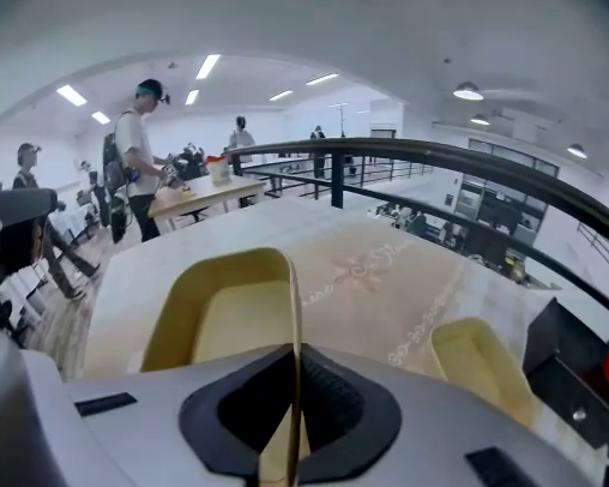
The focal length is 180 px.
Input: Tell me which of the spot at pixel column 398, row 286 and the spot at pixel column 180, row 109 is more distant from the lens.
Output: spot at pixel column 180, row 109
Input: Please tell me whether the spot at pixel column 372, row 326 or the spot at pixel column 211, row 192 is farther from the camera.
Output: spot at pixel column 211, row 192
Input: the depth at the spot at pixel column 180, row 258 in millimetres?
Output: 422
